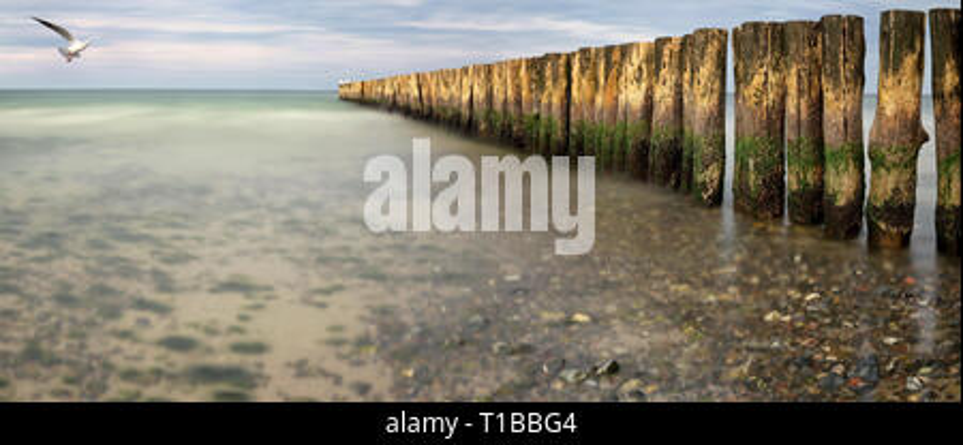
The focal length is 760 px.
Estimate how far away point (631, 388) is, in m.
2.28
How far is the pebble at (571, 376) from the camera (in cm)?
237.9
